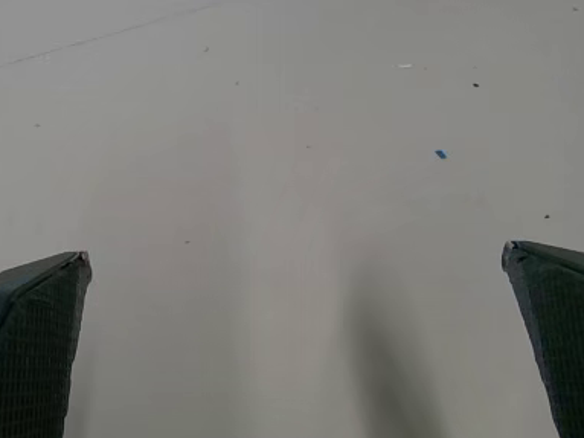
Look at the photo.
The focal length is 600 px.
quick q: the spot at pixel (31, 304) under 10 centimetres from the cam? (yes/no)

yes

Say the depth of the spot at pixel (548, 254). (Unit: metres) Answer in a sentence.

The camera sees the spot at pixel (548, 254) at a depth of 0.09 metres.

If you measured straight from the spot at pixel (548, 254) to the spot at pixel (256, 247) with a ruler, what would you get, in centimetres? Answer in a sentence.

The spot at pixel (548, 254) and the spot at pixel (256, 247) sit about 10 centimetres from each other.

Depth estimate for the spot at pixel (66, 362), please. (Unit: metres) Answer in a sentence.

From the viewpoint of this photo, the spot at pixel (66, 362) is 0.09 metres away.

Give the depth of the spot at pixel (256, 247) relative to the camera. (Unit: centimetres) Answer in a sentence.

In this image, the depth of the spot at pixel (256, 247) is roughly 18 centimetres.

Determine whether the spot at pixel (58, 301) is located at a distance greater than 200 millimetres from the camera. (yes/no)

no

